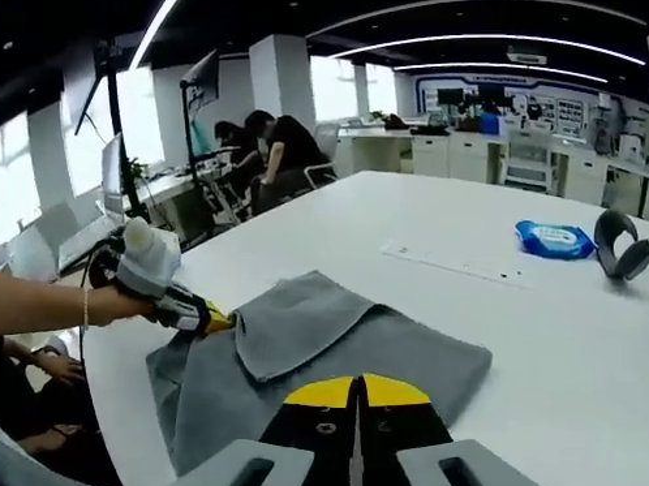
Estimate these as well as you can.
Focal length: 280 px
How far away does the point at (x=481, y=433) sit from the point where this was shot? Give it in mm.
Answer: roughly 182 mm
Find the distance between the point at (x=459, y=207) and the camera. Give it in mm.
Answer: roughly 688 mm
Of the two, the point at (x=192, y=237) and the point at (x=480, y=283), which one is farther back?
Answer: the point at (x=192, y=237)
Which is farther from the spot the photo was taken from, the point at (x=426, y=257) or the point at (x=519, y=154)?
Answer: the point at (x=519, y=154)
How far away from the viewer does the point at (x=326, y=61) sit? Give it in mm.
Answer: roughly 5221 mm
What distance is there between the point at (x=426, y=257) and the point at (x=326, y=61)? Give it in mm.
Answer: roughly 6256 mm
